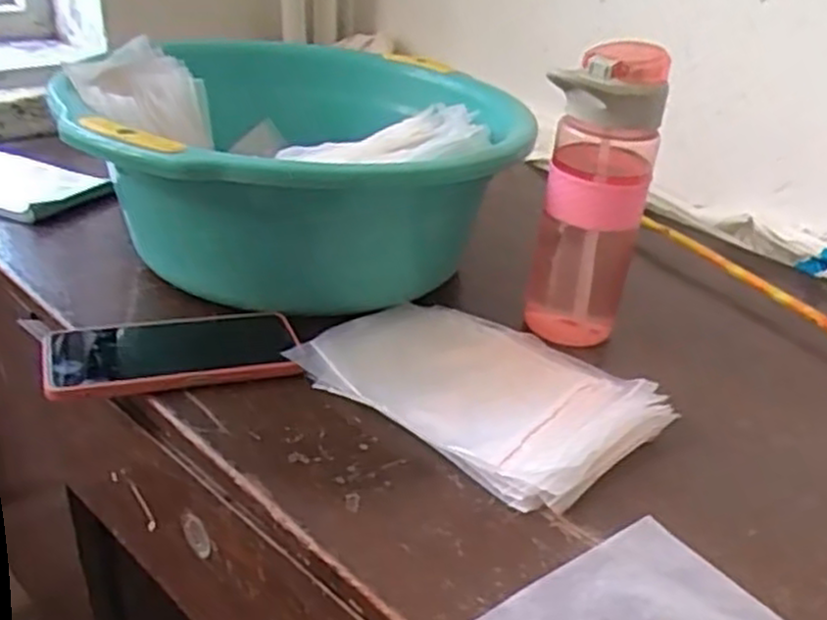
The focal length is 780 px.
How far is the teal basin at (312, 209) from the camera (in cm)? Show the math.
Opposite edges: (46, 94), (534, 144)
Actual span ≈ 42.8 cm
Span in the image = √((534 − 46)² + (144 − 94)²) = 491 px
Depth = focal length × actual span / span in the image = 780 × 42.8 / 491 = 68.0 cm
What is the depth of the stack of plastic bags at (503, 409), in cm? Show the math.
Opposite edges: (310, 341), (621, 462)
Actual span ≈ 23.6 cm
Span in the image = √((621 − 310)² + (462 − 341)²) = 334 px
Depth = focal length × actual span / span in the image = 780 × 23.6 / 334 = 55.1 cm
